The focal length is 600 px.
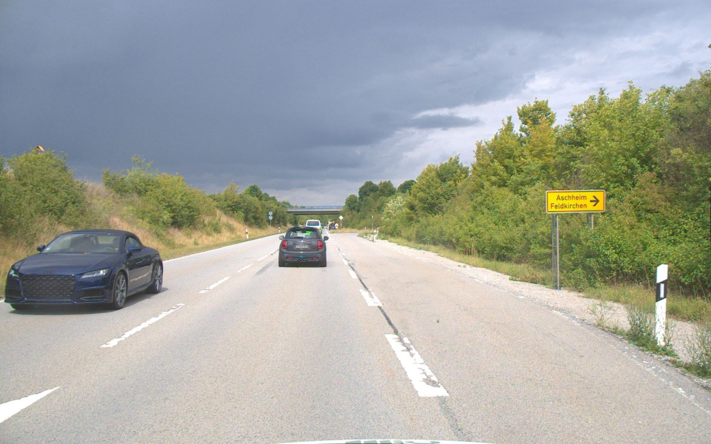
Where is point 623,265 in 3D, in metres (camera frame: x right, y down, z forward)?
(6.99, 1.18, 15.93)

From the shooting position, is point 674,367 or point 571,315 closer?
point 674,367

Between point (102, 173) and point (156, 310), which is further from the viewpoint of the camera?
point (102, 173)

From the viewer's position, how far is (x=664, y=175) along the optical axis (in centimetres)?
2011

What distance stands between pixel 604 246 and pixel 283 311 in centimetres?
973

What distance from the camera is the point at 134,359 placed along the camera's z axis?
6786 mm

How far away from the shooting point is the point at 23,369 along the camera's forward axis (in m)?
6.31

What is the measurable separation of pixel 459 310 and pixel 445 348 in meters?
3.54

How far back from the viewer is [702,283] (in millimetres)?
13093

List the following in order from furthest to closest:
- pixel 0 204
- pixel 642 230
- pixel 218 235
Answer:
pixel 218 235
pixel 0 204
pixel 642 230

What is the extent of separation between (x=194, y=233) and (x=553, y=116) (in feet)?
105

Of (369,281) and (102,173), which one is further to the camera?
(102,173)

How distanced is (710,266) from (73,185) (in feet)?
96.3

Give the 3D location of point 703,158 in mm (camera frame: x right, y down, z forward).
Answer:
(9417, -1567, 16468)

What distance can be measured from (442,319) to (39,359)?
5.81m

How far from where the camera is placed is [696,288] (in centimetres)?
1331

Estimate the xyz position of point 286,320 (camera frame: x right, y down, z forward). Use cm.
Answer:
(-121, 158, 967)

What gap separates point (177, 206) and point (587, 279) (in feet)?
127

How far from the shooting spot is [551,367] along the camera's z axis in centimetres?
650

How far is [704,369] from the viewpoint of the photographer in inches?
252

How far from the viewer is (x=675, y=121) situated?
21.6 meters

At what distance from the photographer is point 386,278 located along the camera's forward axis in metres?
17.8

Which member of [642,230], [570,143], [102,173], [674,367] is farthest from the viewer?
[102,173]
